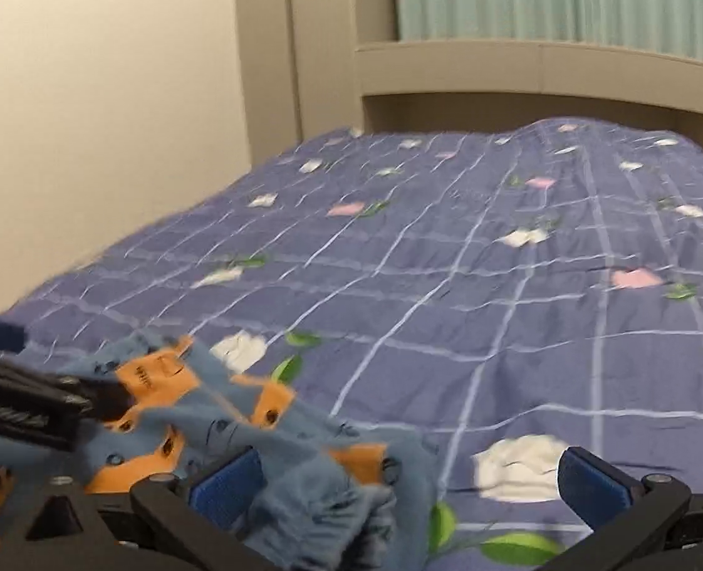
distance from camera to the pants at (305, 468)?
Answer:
about 13.7 centimetres
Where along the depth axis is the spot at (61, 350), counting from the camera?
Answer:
about 32.4 centimetres
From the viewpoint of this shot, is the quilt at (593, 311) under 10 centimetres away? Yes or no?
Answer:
no
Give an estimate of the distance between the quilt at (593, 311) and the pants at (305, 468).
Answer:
about 21.3 centimetres
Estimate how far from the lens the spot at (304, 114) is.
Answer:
about 183.4 centimetres
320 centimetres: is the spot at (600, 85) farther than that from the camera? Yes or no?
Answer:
no
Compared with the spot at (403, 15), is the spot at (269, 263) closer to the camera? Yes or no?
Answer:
yes
